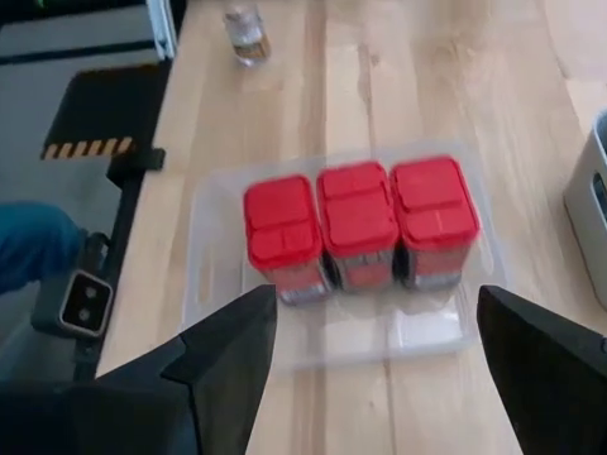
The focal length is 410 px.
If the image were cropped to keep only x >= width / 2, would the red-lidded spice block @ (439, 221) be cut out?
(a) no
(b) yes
a
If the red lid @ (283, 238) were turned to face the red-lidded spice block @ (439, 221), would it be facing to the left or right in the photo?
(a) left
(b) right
b
